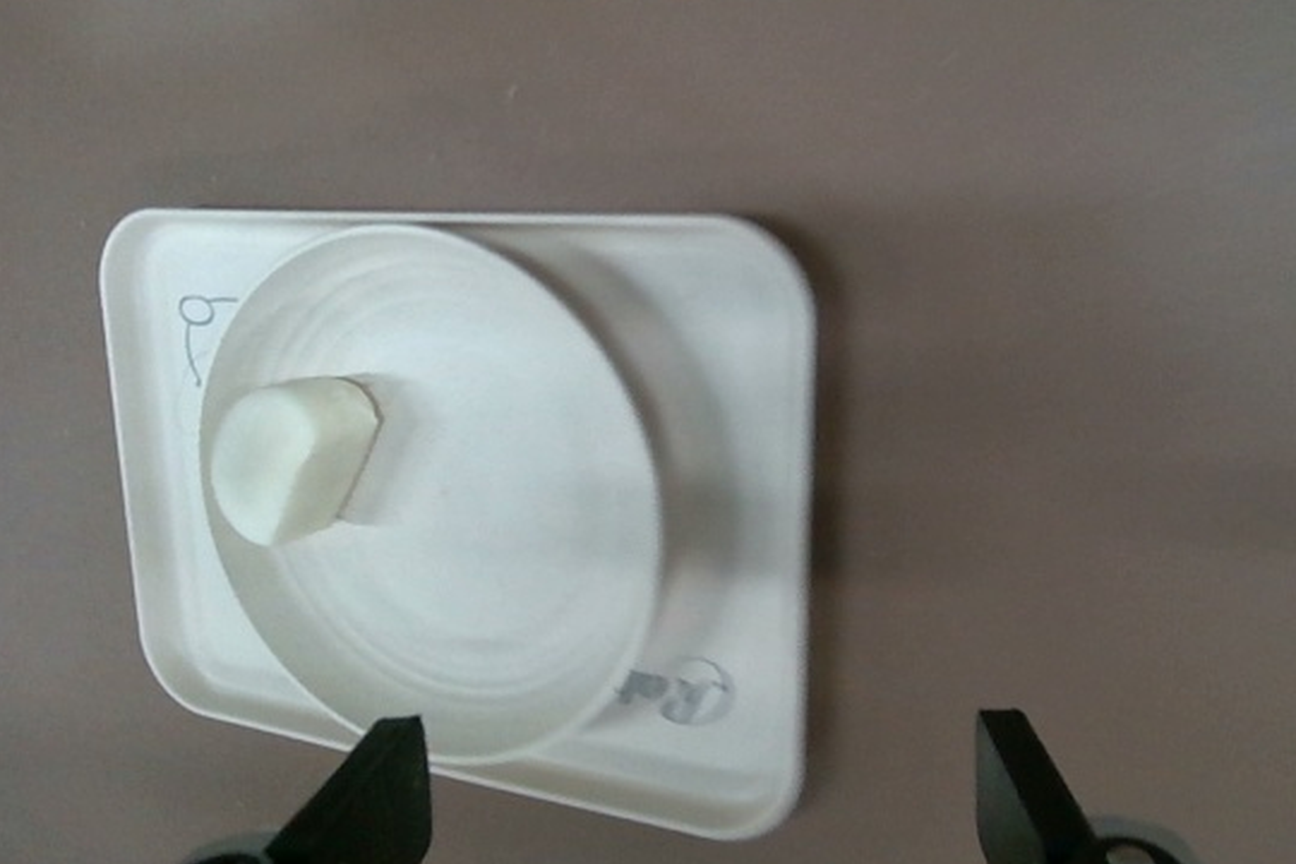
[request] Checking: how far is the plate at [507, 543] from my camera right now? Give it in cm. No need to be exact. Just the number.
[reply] 35
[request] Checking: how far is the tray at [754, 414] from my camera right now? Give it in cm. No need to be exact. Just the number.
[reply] 31
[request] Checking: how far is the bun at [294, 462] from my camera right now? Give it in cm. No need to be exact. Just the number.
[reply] 34
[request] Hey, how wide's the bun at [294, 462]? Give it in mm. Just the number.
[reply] 52
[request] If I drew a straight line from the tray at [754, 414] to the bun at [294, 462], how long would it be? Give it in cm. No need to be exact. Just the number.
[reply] 17
